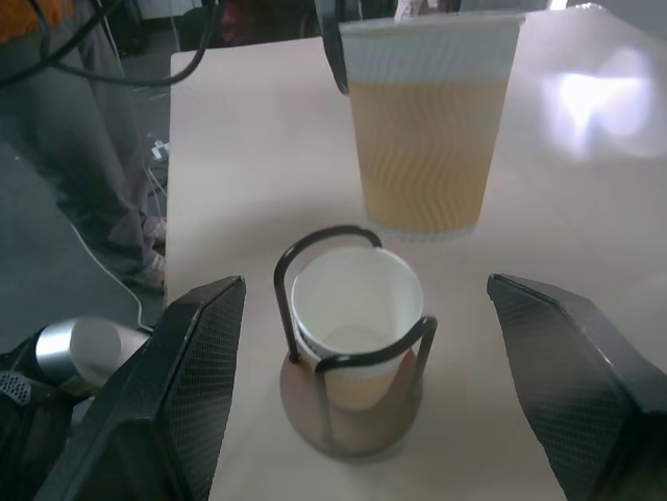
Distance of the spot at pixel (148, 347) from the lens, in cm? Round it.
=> About 7 centimetres
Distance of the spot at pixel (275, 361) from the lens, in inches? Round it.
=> About 12 inches
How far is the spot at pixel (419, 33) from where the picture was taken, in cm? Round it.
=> About 14 centimetres
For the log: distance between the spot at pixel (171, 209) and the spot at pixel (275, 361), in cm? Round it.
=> About 21 centimetres
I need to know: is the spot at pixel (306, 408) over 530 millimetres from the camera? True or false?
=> False
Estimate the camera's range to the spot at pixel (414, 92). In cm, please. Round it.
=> About 15 centimetres
